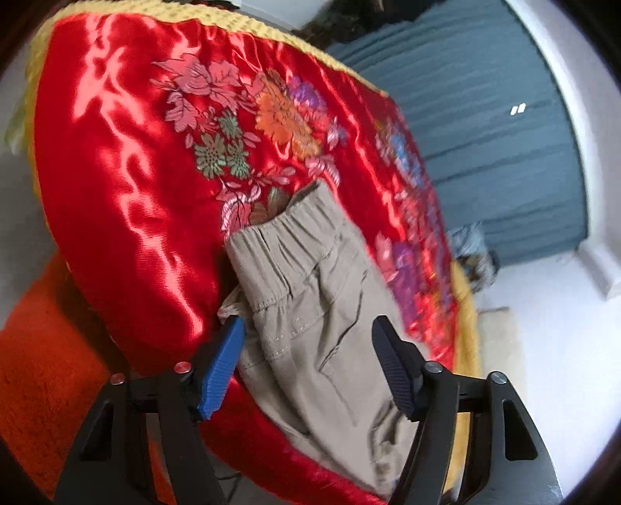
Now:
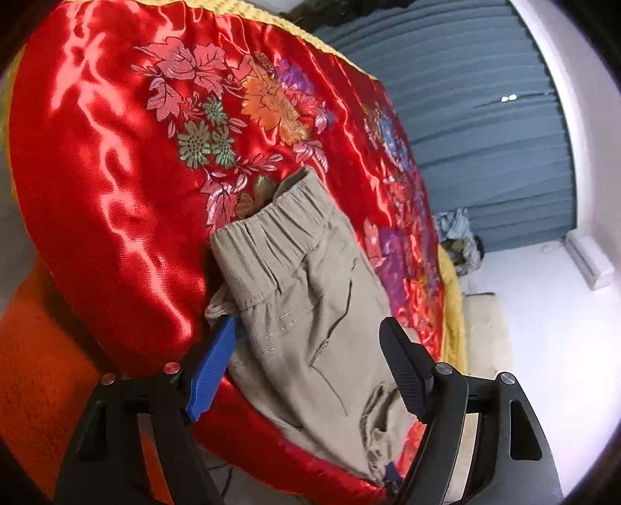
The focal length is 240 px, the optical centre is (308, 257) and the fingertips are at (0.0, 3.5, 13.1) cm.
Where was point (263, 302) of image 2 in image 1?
[275, 304]
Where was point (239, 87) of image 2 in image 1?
[253, 103]
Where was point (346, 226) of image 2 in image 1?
[357, 238]
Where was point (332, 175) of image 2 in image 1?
[343, 189]
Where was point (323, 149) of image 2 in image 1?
[335, 164]
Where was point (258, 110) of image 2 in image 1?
[271, 125]
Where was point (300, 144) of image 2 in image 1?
[313, 159]
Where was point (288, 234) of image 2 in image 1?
[301, 242]
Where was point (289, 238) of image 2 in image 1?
[301, 246]
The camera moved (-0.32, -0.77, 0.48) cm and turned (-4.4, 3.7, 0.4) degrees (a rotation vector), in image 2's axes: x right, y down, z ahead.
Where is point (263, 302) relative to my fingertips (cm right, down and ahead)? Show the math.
Same point in image 1: (275, 304)
Lens distortion: small
With the camera's turn undone = (275, 304) rotated by (4.4, -3.7, -0.4) degrees = (260, 286)
Disparity in y = 286 - 302 = -16 px
Pixels from centre = 286 - 257 = 29 px
Depth = (focal length * move down - pixels from centre * move ahead) / disparity = (240 * (-0.77) - 29 * 0.48) / (-16) = (-184.8 - 13.92) / (-16) = -198.72 / (-16) = 12.4 cm
Right of the camera = (x - centre x) * depth / focal length = (263 - 308) * 12.4 / 240 = -2.3 cm
Down from the camera = (y - centre y) * depth / focal length = (302 - 257) * 12.4 / 240 = 2.3 cm
Offset = (right, down, depth) - fingertips = (-2.3, 2.3, 12.4) - (0.0, 3.5, 13.1) = (-2.3, -1.2, -0.7) cm
Between the fingers? maybe
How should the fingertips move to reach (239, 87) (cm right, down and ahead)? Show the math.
Same point in image 1: (253, 103)
Lens distortion: too large to triangulate
Depth by eye ≈ 17.4 cm
Right of the camera ≈ -6.4 cm
Down from the camera ≈ -15.8 cm
Offset = (right, down, depth) - fingertips = (-6.4, -15.8, 17.4) - (0.0, 3.5, 13.1) = (-6.4, -19.3, 4.3) cm
Between the fingers? no
